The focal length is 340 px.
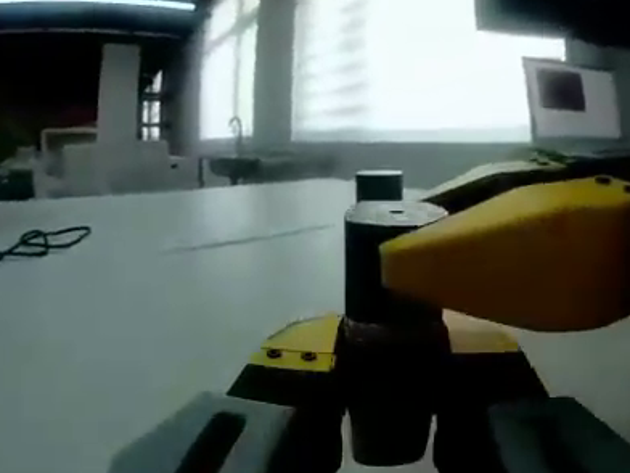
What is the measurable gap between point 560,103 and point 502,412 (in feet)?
3.15

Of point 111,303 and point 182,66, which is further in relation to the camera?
point 182,66

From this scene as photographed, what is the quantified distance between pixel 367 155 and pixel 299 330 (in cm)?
168.0

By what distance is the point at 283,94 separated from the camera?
2.28 m

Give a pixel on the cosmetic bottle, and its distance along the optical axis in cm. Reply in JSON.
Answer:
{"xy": [384, 403], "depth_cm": 9.6}

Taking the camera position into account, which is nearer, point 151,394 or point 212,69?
point 151,394

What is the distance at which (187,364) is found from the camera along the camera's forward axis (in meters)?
0.24

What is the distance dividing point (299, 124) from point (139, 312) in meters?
2.02

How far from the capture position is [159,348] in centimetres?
25.9

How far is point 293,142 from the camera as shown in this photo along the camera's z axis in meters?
2.26

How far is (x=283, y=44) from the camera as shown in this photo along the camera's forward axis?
2192 mm

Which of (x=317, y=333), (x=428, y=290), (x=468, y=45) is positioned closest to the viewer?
(x=428, y=290)

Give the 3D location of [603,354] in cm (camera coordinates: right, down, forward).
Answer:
(19.7, 9.9, 17.0)

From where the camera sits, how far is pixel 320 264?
0.43 metres

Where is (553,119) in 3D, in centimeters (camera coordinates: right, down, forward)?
(62.6, -29.0, 70.0)

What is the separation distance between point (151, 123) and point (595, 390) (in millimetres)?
5361

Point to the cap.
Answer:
[392,230]

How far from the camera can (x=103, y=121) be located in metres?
3.80

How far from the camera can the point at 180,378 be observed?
0.23 metres
